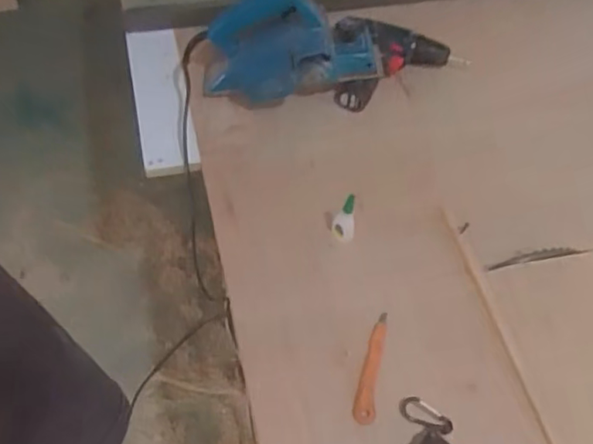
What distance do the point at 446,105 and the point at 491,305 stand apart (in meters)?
0.332

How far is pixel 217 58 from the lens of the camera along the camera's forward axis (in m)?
0.936

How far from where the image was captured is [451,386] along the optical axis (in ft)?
2.354

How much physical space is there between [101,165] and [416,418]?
60.09 inches

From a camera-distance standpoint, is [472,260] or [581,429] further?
[472,260]

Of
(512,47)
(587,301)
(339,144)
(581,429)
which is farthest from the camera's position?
(512,47)

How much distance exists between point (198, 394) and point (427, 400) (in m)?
0.911

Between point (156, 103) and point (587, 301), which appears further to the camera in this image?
point (156, 103)

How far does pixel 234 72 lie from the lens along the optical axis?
0.942 meters

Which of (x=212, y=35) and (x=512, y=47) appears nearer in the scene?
(x=212, y=35)

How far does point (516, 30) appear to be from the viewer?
1.077 m

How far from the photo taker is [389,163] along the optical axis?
0.874m

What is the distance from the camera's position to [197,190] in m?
1.725

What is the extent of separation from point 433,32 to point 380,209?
0.428m

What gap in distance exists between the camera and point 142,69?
1004 mm

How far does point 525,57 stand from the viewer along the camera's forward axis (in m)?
1.059

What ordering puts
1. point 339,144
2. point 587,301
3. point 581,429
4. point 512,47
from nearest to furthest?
point 581,429, point 587,301, point 339,144, point 512,47

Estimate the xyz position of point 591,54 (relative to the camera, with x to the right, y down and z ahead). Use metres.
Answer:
(0.498, -0.285, 1.057)

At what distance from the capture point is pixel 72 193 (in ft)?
6.235

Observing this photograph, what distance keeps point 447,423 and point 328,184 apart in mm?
354

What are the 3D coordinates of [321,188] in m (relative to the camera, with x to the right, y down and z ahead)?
(0.035, -0.049, 0.860)

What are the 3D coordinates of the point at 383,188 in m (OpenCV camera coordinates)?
(0.121, -0.047, 0.857)

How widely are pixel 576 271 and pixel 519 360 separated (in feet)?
0.523
